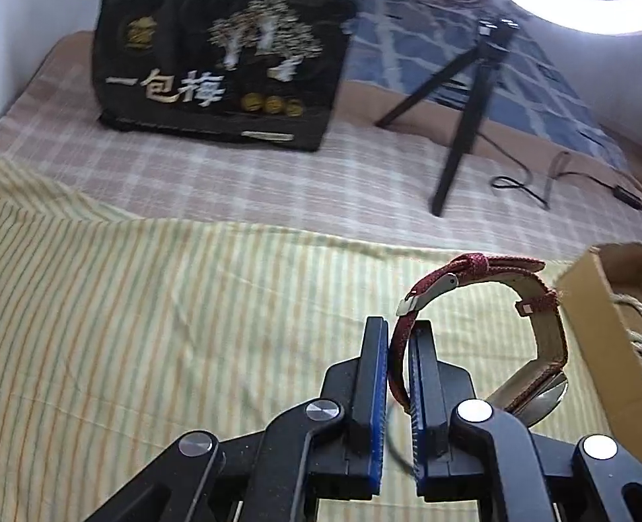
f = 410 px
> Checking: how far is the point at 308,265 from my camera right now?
Roughly 31.2 centimeters.
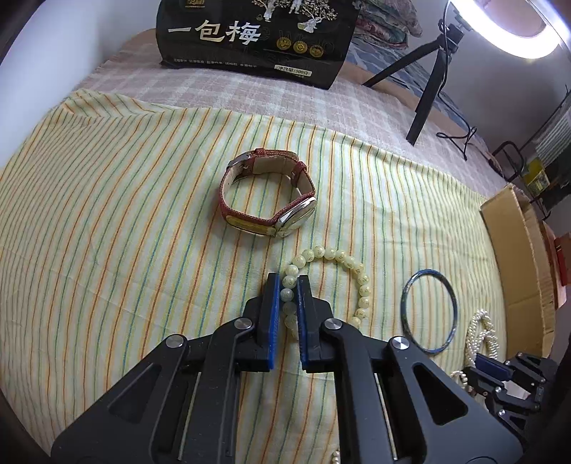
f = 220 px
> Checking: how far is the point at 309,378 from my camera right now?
Roughly 9.9 centimeters.
